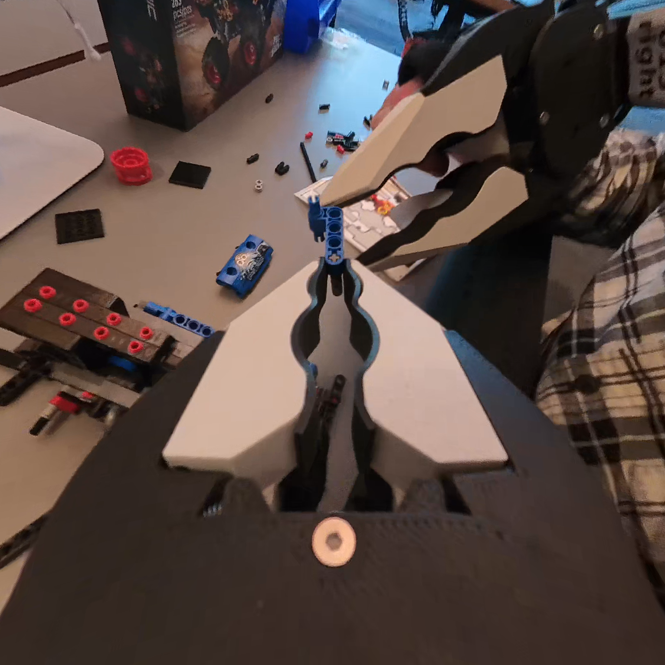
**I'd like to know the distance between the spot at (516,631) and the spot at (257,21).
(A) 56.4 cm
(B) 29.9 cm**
A

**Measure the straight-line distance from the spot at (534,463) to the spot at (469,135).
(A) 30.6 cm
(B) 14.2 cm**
B

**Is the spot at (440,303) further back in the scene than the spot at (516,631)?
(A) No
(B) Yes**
B

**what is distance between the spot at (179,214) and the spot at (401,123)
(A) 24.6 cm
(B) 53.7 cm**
A

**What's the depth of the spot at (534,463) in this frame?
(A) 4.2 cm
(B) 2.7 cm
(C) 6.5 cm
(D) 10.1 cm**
C

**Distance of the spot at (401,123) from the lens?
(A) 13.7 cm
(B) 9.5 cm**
A

